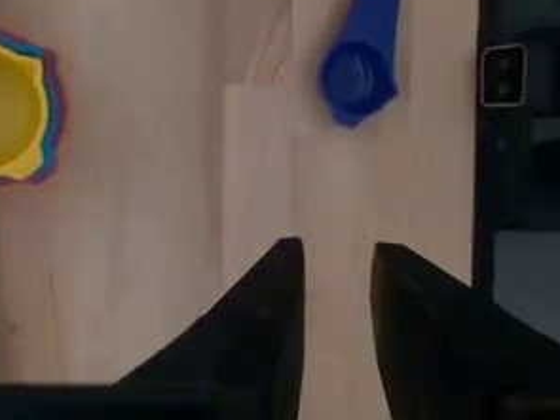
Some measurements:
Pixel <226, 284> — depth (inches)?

16.4 inches

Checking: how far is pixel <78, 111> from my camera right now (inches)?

14.8 inches

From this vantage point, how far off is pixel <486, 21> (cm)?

46.0 centimeters

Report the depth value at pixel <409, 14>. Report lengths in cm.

43.9 centimeters

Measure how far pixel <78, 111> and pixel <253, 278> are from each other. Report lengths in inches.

12.6 inches

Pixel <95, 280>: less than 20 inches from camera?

Yes

